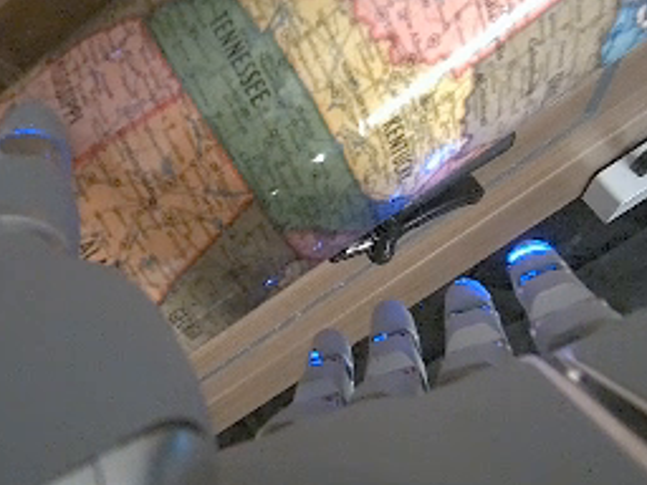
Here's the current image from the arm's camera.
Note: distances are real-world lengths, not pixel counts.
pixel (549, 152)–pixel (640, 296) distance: 358 mm
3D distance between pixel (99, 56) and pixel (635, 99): 602 mm
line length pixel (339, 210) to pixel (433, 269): 578 mm
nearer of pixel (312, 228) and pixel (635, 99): pixel (312, 228)
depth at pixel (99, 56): 144 mm
